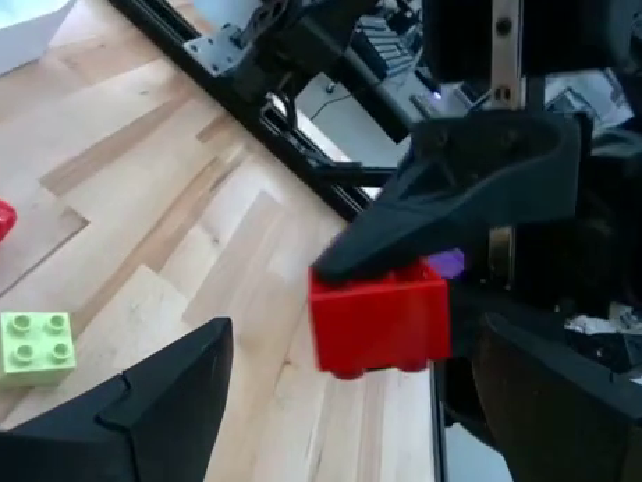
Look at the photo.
### What is the distance between the camera and the held block? (Unit: inches) Round it.
4

